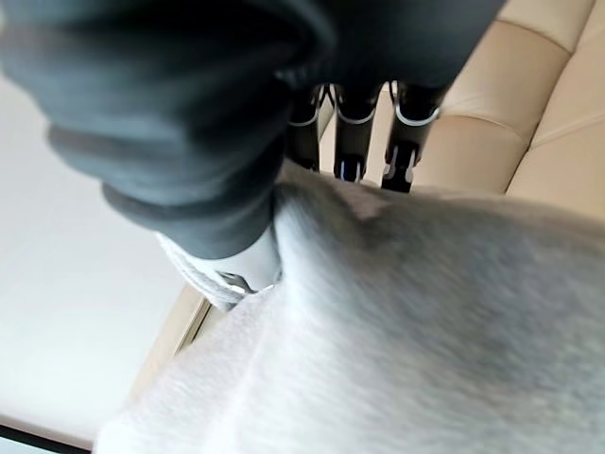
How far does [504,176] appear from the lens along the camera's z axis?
0.505 meters

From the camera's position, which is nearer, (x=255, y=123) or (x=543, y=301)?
(x=255, y=123)

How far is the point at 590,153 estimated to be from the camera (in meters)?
0.441

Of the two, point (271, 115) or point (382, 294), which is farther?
point (382, 294)

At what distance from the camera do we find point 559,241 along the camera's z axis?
0.094 metres

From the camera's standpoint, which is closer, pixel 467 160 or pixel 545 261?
pixel 545 261

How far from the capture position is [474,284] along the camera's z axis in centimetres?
9.5

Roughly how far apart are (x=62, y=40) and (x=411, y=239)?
99mm

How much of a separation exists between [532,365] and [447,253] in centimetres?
3.9

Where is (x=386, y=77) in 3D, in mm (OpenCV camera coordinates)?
(22, -38, 69)

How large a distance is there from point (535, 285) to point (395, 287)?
0.042 meters

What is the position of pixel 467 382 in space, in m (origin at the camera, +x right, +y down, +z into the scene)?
(0.051, 0.040, 0.086)

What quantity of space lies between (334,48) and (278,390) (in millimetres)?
89

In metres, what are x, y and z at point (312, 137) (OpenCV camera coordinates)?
(0.009, -0.041, 0.115)

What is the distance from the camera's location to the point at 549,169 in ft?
1.563

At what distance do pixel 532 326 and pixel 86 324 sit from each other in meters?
0.820

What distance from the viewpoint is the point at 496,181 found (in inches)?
19.92

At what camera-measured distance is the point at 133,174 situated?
6.6 centimetres

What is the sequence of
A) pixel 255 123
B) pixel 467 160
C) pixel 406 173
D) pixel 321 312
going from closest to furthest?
pixel 255 123, pixel 321 312, pixel 406 173, pixel 467 160

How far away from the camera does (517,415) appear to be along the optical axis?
0.272 feet

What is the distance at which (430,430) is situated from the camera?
0.263 feet

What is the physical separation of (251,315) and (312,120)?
71mm

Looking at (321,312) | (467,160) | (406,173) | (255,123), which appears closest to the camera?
(255,123)
